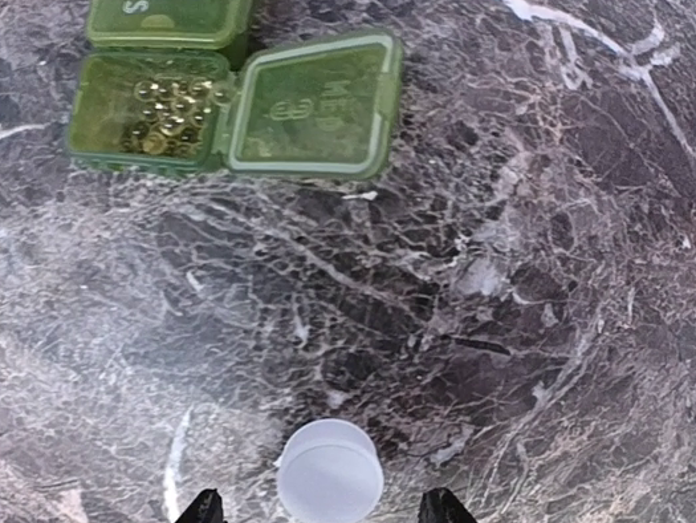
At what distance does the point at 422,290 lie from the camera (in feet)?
0.394

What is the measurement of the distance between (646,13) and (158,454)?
0.216 metres

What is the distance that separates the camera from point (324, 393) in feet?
0.394

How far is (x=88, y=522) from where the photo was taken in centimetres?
11.8

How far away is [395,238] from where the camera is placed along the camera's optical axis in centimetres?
11.9

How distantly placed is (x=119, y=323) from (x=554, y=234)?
12.6cm

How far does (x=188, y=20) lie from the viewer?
9.1 cm

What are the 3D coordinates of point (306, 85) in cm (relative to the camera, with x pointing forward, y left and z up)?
(8.6, 0.8, 3.5)

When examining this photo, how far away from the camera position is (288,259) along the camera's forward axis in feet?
0.387

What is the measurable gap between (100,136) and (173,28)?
0.106 ft

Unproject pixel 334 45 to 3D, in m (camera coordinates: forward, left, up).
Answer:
(0.081, 0.002, 0.041)

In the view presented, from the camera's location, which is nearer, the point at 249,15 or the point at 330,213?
the point at 249,15

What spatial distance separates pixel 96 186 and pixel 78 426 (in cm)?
7.4

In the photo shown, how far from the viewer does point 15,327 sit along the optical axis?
0.376 ft

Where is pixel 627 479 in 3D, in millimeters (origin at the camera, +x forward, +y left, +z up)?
(127, -100, -75)

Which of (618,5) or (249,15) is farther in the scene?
(618,5)

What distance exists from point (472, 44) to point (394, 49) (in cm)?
5.8

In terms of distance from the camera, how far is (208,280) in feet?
0.385

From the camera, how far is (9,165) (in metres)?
0.112

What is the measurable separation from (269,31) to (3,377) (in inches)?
5.37

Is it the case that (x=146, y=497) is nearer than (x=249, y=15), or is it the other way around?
(x=249, y=15)
